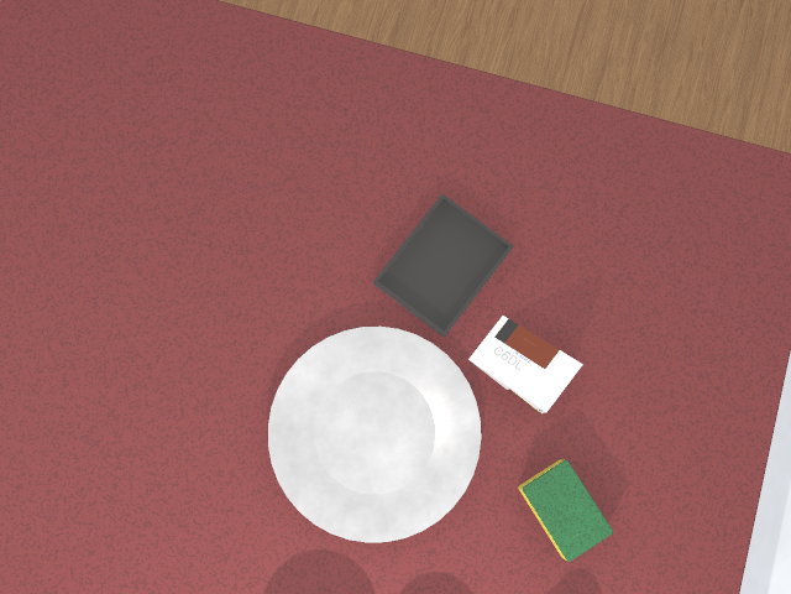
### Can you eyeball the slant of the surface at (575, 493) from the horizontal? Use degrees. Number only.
0

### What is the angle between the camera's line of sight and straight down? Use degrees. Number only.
10

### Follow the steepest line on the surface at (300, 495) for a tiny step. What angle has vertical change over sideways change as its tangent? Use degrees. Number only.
12

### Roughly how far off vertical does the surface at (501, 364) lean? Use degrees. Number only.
61

